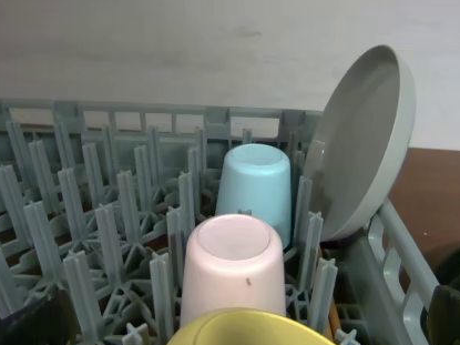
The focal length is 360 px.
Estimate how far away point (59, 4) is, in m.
0.541
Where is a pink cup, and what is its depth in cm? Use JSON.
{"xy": [233, 278], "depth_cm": 19.5}
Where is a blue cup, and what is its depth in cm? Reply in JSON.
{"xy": [255, 183], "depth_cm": 29.4}
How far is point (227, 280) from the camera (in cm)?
19.5
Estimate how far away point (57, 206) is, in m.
0.394
